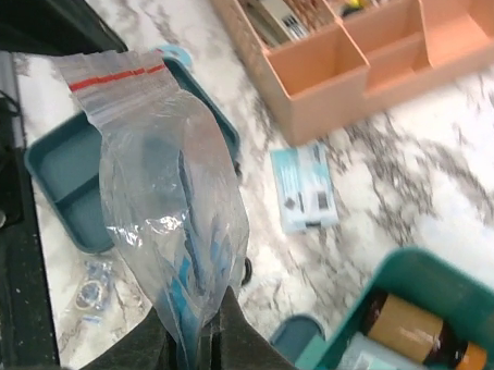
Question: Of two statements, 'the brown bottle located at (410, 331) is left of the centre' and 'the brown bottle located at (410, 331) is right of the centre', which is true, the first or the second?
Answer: the second

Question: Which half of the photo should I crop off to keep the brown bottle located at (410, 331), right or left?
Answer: left

